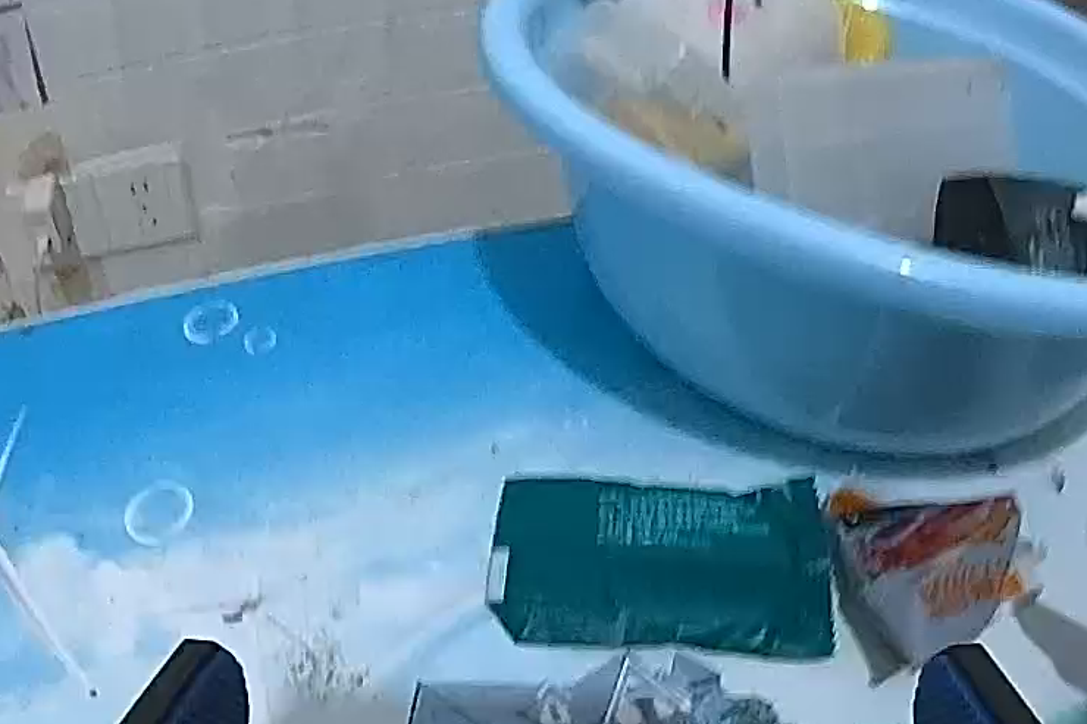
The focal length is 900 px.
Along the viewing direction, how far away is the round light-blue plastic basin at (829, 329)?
20.5 centimeters.
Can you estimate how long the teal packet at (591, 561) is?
8.6 centimeters.
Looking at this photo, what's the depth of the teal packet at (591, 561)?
22.0 centimeters.
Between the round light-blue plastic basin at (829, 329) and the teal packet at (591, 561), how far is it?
8.0 centimeters.
